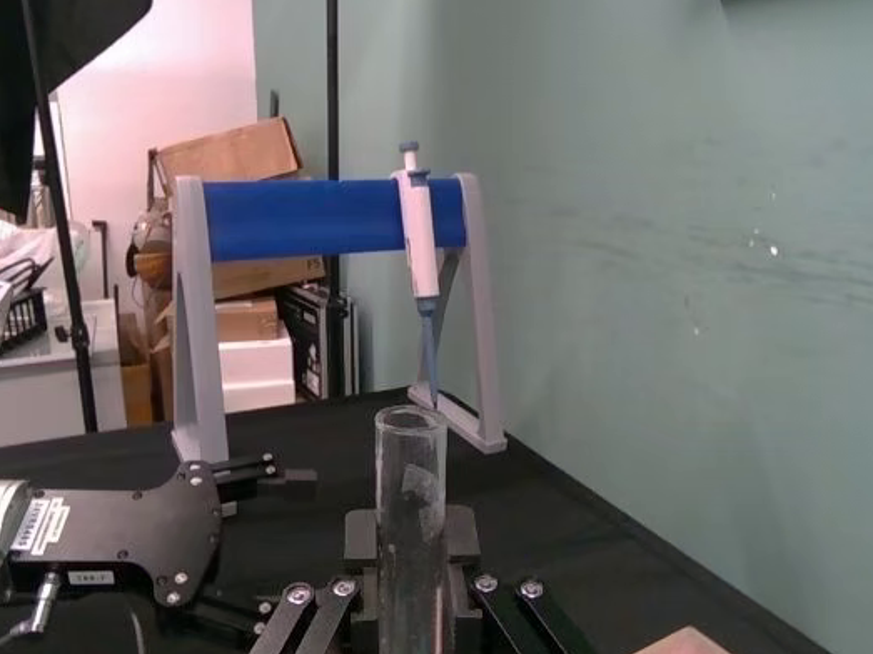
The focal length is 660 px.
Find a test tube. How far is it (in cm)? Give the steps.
Location: (424, 621)
Edges: (378, 534), (443, 533)
Span in pixels = √((443 − 378)² + (534 − 533)²) = 65 px
Physical span ≈ 1.6 cm
Distance from the camera = focal length × physical span / span in pixels = 660 × 1.6 / 65 = 16.2 cm
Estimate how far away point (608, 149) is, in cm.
91.0
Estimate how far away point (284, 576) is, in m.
0.482
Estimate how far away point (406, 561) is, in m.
0.157
